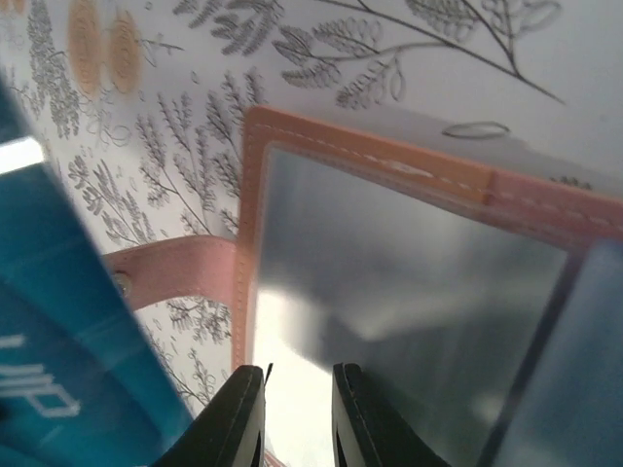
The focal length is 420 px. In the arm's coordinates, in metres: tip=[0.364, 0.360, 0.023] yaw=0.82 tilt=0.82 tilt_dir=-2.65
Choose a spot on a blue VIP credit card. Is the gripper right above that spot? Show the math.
Blue VIP credit card: at (6, 313)
Where the gripper would land: (334, 369)
Gap right in the image ≈ -0.002 m
Gap up in the image ≈ 0.033 m
Image right, in the arm's axes = (cos(yaw), sin(yaw)) = (cos(0.82), sin(0.82)) = (0.682, 0.731)
Image up, in the arm's axes = (-sin(yaw), cos(yaw)) = (-0.731, 0.682)
Move = gap right × image right + gap up × image up = -0.002 × (0.682, 0.731) + 0.033 × (-0.731, 0.682) = (-0.025, 0.021) m
Target = tip + move = (0.364, 0.360) + (-0.025, 0.021) = (0.339, 0.381) m
Length of the move = √((-0.025)² + 0.021²) = 0.033 m
Lined up (within 0.02 m)? 0.033 ≥ 0.02, so no
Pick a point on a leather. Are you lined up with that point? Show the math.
Leather: at (180, 267)
Where the gripper would land: (334, 369)
Gap right in the image ≈ -0.047 m
Gap up in the image ≈ 0.020 m
Image right, in the arm's axes = (cos(yaw), sin(yaw)) = (cos(0.82), sin(0.82)) = (0.682, 0.731)
Image up, in the arm's axes = (-sin(yaw), cos(yaw)) = (-0.731, 0.682)
Move = gap right × image right + gap up × image up = -0.047 × (0.682, 0.731) + 0.020 × (-0.731, 0.682) = (-0.047, -0.021) m
Target = tip + move = (0.364, 0.360) + (-0.047, -0.021) = (0.317, 0.339) m
Length of the move = √((-0.047)² + (-0.021)²) = 0.051 m
Lined up (within 0.02 m)? 0.051 ≥ 0.02, so no
